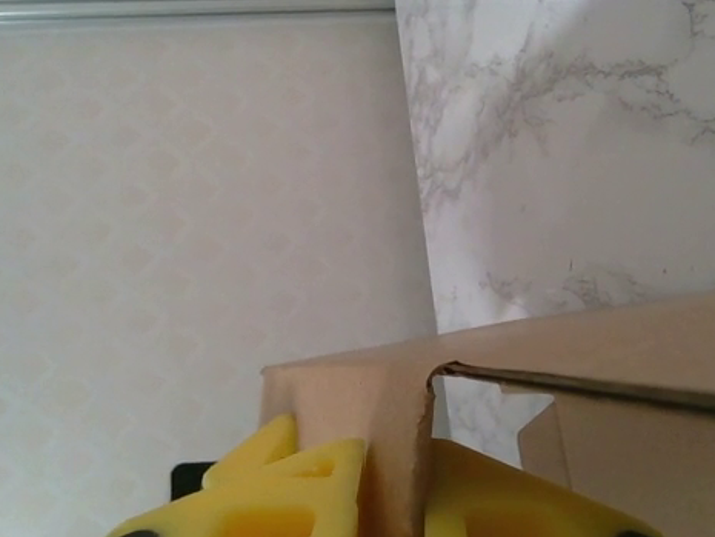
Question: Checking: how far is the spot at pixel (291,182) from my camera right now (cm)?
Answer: 68.6

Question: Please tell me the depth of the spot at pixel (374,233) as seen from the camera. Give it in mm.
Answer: 697

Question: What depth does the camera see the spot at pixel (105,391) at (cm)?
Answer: 63.6

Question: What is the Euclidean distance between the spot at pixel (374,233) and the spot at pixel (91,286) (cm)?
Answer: 30.7

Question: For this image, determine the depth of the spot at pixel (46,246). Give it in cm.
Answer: 63.4

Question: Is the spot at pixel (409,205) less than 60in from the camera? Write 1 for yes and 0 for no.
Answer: 1

